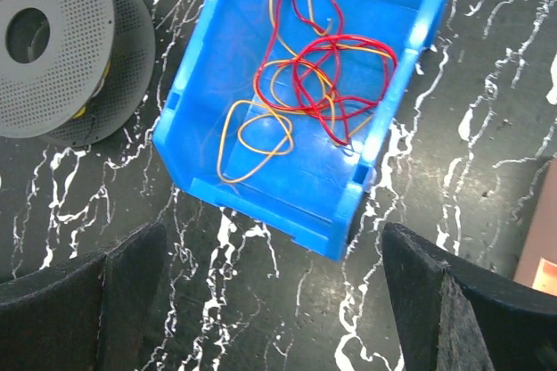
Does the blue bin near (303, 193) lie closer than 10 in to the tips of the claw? Yes.
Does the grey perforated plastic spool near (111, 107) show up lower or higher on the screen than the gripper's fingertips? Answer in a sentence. In the image, the grey perforated plastic spool near (111, 107) appears higher than the gripper's fingertips.
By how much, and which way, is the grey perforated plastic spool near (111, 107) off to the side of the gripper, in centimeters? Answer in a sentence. Measured sideways from the fingers, the position of the grey perforated plastic spool near (111, 107) is 18 cm left.
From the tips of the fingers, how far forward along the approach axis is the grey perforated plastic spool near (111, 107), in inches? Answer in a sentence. Measured along the approach axis, the fingertips are short of the grey perforated plastic spool near (111, 107) by 10 in.
